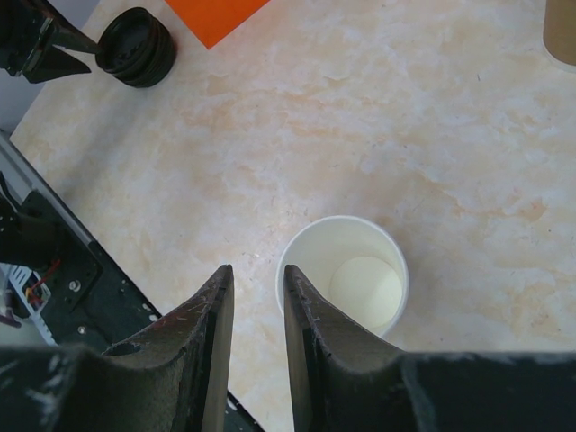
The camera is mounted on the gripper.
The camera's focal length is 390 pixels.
Can you tell how far point column 371, row 337 is from the camera in cm? Round it. Reply in plain English.
Looking through the camera, point column 371, row 337 is about 8cm away.
Point column 29, row 90 closer than 38cm to the lens? (Y/N)
N.
Could you tell me how far apart point column 371, row 337 and point column 440, row 232 really are in cm? Round it. Reply in plain English.
The real-world distance between point column 371, row 337 and point column 440, row 232 is approximately 27cm.
When you look at this picture and think about how far things are from the camera, which would you say is nearer, point column 440, row 232 or point column 85, row 157? Reply in plain English.
Comparing how far point column 440, row 232 and point column 85, row 157 are from the camera, the nearer is point column 440, row 232.
camera to point column 557, row 146 distance pls
In cm, please. Round it. Reply in plain English.
Relative to the camera, point column 557, row 146 sits at a depth of 31cm.
distance from camera to point column 260, row 364 in cm? Round it. Reply in plain English.
The estimated depth of point column 260, row 364 from the camera is 35cm.
Estimate the distance between the camera and point column 467, row 78. In cm, please. Round it. Reply in plain English.
The range from the camera to point column 467, row 78 is 35cm.
